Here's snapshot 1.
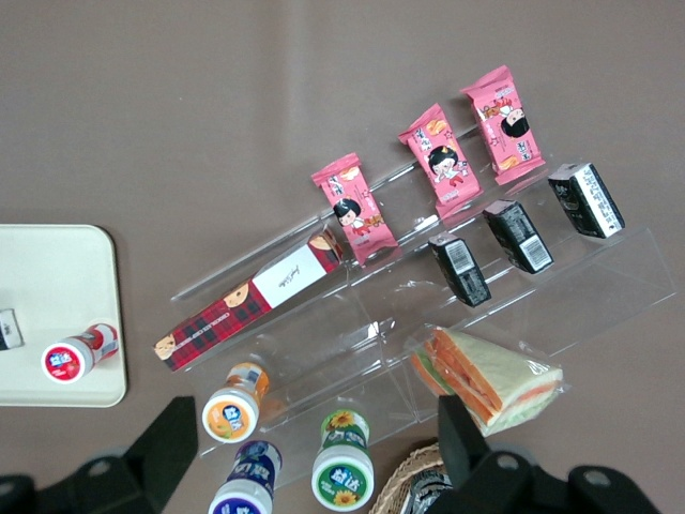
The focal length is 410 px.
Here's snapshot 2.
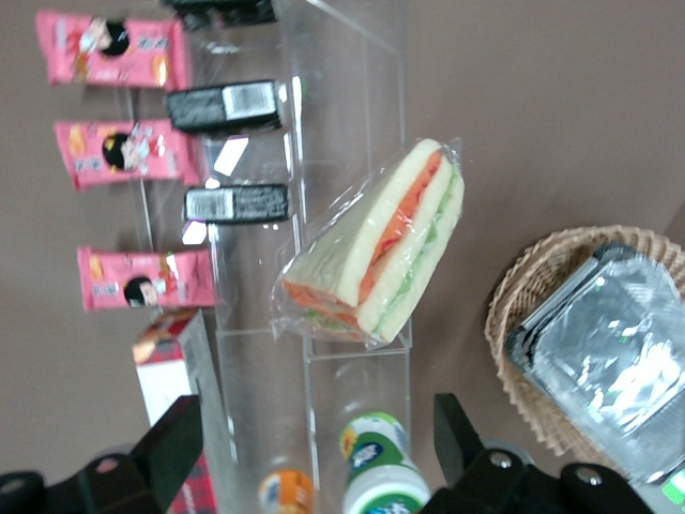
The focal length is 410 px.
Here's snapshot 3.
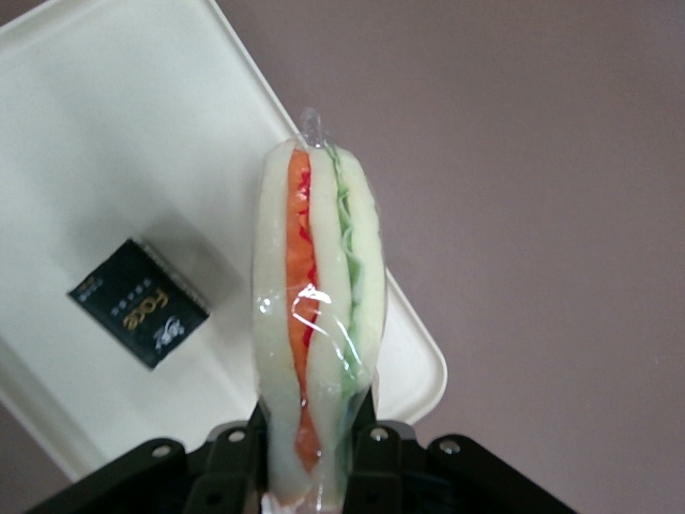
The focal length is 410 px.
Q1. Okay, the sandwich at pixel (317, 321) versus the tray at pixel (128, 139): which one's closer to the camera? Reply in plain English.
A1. Checking the sandwich at pixel (317, 321) against the tray at pixel (128, 139), the one with less depth is the sandwich.

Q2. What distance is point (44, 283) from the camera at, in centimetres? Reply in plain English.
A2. Measured from the camera, point (44, 283) is 28.2 cm away.

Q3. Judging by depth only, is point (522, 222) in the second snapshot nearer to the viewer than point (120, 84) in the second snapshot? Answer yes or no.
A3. No.

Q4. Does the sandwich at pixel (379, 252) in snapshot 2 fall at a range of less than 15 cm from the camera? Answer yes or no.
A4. No.

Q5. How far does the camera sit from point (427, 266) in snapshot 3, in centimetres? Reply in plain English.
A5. The distance from the camera to point (427, 266) in snapshot 3 is 32.7 cm.

